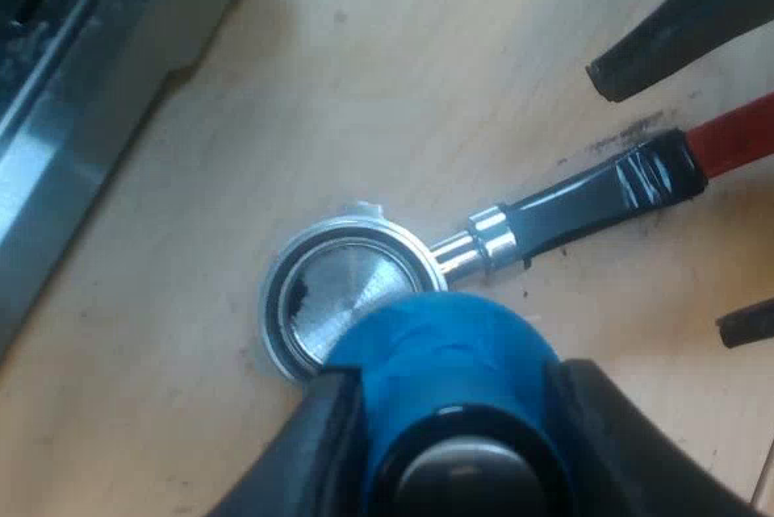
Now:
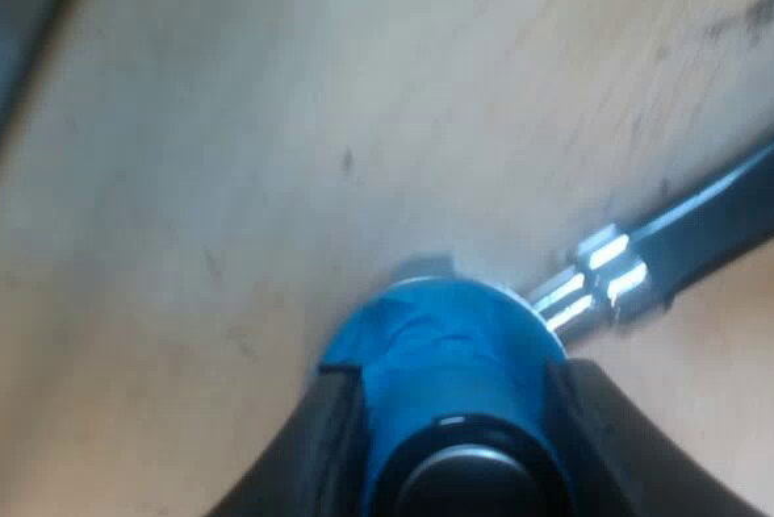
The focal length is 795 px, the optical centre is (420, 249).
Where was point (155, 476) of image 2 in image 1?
[185, 458]
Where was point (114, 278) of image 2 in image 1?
[161, 312]
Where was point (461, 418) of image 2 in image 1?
moved
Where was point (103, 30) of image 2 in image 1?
[160, 137]
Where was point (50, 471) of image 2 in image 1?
[108, 453]
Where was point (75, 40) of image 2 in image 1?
[140, 143]
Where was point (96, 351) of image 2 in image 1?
[145, 365]
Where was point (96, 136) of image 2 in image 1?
[152, 210]
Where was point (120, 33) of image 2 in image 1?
[172, 139]
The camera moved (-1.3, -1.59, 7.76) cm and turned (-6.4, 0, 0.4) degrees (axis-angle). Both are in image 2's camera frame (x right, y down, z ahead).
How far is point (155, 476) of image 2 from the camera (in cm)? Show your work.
Same point in image 1: (185, 458)
Lens distortion: small
Without the rotation = (185, 458) rotated by (6.4, 0, -0.4) degrees = (191, 367)
Shift in y = 367 - 476 = -109 px
Pixels from centre = 367 - 249 = 118 px
Depth = (focal length · move down - pixels from centre · move ahead) / shift = (795 · (-1.59) - 118 · 7.76) / (-109) = (-1264.05 - 915.68) / (-109) = -2179.73 / (-109) = 20.0 cm
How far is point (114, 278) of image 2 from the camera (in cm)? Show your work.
Same point in image 1: (161, 312)
Lens distortion: small
Without the rotation = (161, 312) rotated by (6.4, 0, -0.4) degrees = (162, 225)
Shift in y = 225 - 278 = -53 px
Pixels from centre = 225 - 249 = -24 px
Depth = (focal length · move down - pixels from centre · move ahead) / shift = (795 · (-1.59) - (-24) · 7.76) / (-53) = (-1264.05 - (-186.24)) / (-53) = -1077.81 / (-53) = 20.3 cm
